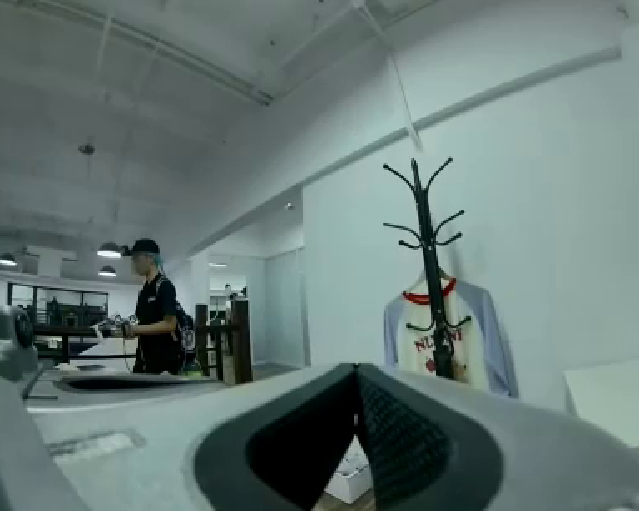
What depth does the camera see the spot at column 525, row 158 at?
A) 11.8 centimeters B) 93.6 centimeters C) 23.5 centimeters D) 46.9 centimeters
B) 93.6 centimeters
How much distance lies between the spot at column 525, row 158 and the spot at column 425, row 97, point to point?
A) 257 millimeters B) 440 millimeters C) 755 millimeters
C) 755 millimeters
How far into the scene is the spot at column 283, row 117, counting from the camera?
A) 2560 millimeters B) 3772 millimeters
A) 2560 millimeters
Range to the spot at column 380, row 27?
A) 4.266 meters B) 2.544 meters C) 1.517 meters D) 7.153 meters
C) 1.517 meters
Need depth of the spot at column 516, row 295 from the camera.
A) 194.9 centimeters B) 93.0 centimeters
B) 93.0 centimeters
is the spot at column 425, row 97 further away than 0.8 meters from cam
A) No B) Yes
B) Yes
